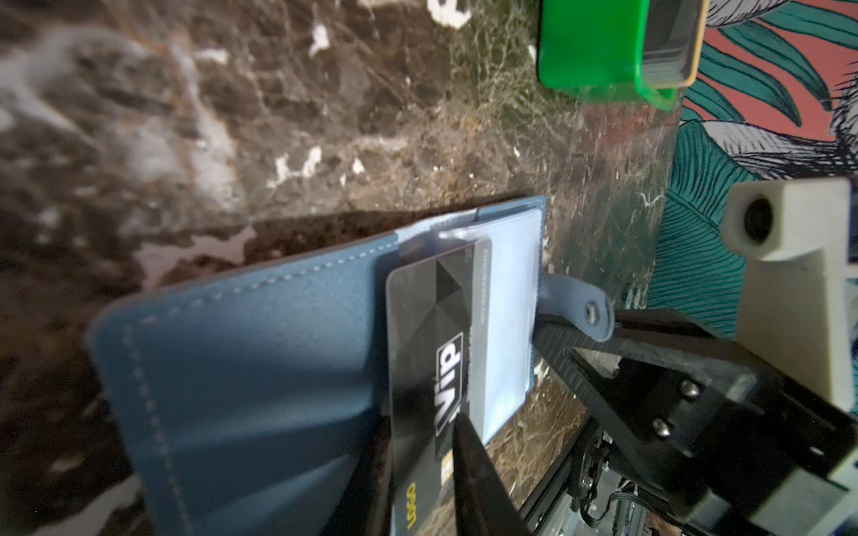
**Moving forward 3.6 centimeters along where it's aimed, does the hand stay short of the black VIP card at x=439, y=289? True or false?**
False

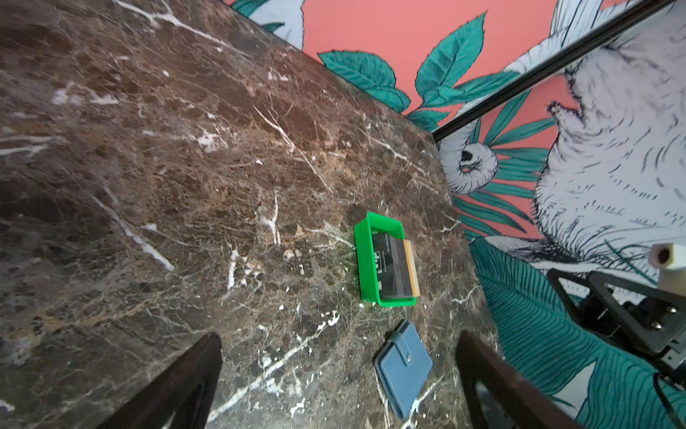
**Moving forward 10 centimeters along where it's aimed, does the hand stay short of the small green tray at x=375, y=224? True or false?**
True

